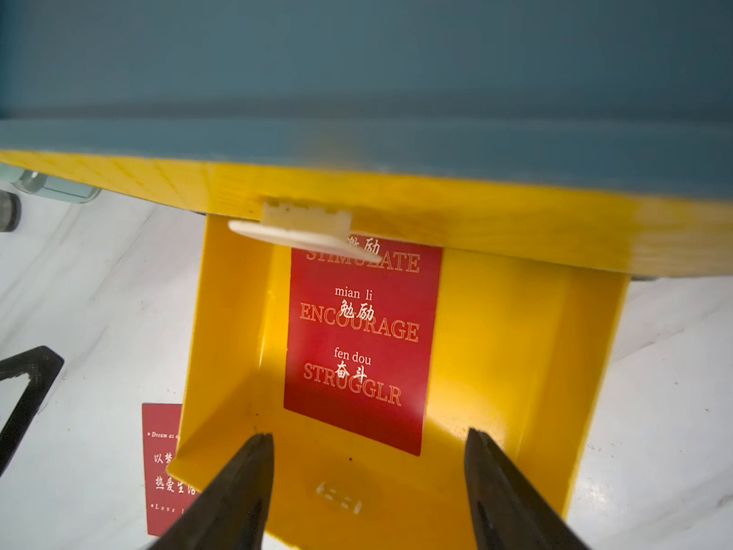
shallower of the surface at (105, 251) and the surface at (514, 382): surface at (514, 382)
camera range to the surface at (297, 489) (inches): 6.6
sensor-to-drawer postcard at pixel (359, 343) distance (inches): 7.6
